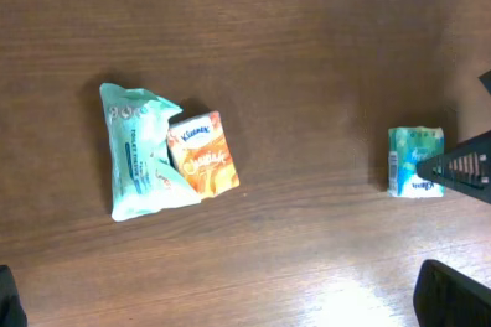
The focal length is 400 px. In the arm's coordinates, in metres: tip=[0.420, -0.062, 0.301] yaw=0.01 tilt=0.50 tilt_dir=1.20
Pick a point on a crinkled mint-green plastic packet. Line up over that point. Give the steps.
Crinkled mint-green plastic packet: pixel (150, 186)
Where the gripper would land: (158, 182)
Offset right in the picture ~ -0.006 m
Offset up in the picture ~ -0.004 m
Picture right, in the arm's axes = (cos(yaw), sin(yaw)) = (cos(0.01), sin(0.01)) = (1.000, 0.010)
Picture up, in the arm's axes = (-sin(yaw), cos(yaw)) = (-0.010, 1.000)
Move = offset right * picture right + offset up * picture up = -0.006 * (1.000, 0.010) + (-0.004) * (-0.010, 1.000) = (-0.006, -0.004) m
Target = tip + move = (0.420, -0.062) + (-0.006, -0.004) = (0.414, -0.066) m
Length of the move = sqrt((-0.006)**2 + (-0.004)**2) = 0.007 m
Lined up already (within 0.02 m)? 0.007 < 0.02, so yes
